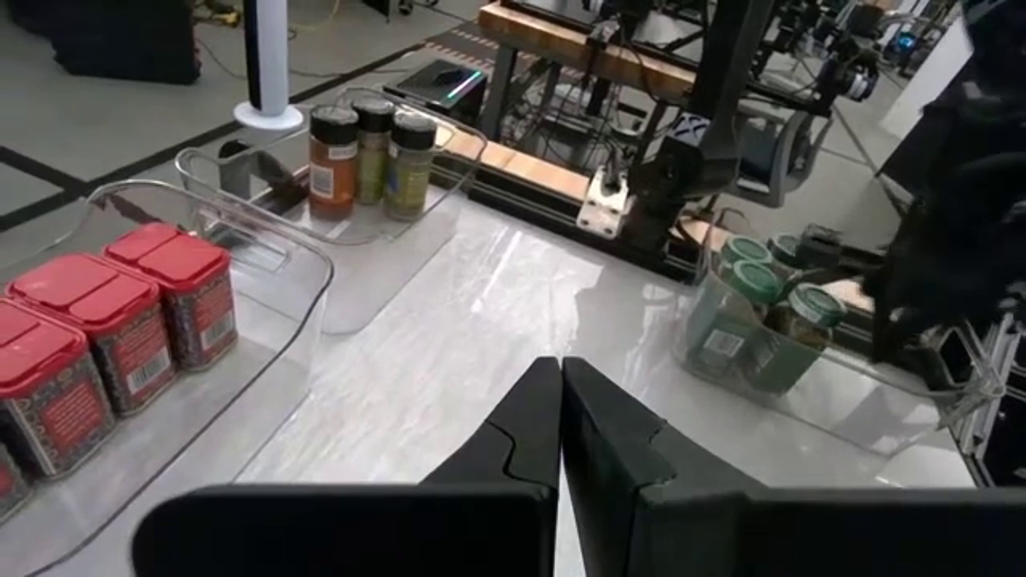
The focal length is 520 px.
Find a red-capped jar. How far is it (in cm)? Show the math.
Position in the image: (157, 250)
Edge pixels: (147, 225), (229, 347)
Size in pixels = sqrt((229 - 147)^2 + (347 - 225)^2) = 147 px
Real size: about 10.0 cm
Depth = focal length * real size / size in pixels = 520 * 10.0 / 147 = 35.4 cm
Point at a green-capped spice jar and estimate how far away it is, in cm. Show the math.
Position in the image: (803, 319)
Edge pixels: (754, 389), (825, 292)
Size in pixels = sqrt((825 - 754)^2 + (389 - 292)^2) = 120 px
Real size: about 10.6 cm
Depth = focal length * real size / size in pixels = 520 * 10.6 / 120 = 45.9 cm
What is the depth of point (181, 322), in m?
0.34
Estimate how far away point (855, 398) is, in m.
0.53
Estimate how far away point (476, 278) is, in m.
0.53
